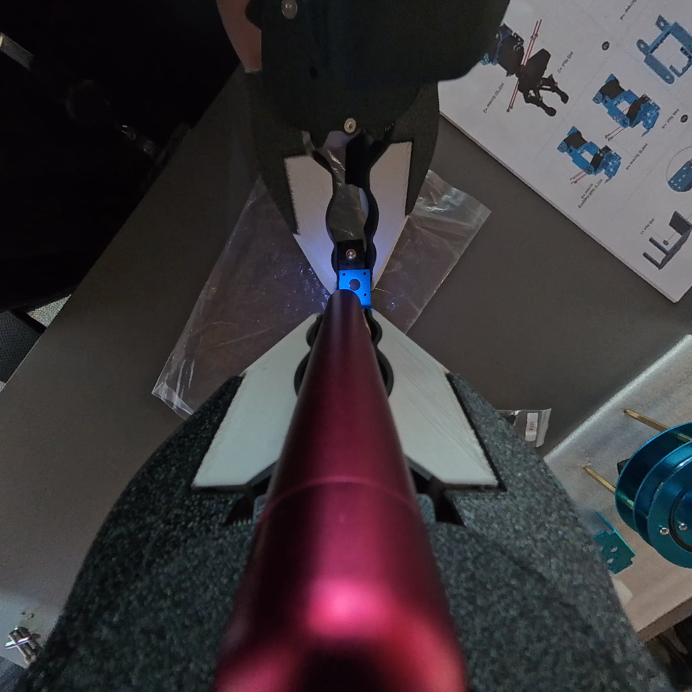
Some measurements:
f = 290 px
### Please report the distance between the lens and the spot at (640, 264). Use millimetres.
~255 mm

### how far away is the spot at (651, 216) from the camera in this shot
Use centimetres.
~24.5 cm

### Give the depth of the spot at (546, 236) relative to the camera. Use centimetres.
~24.9 cm

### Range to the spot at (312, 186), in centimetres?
~15.9 cm

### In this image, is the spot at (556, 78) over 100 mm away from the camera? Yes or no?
Yes

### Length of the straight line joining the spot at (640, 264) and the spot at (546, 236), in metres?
~0.090 m

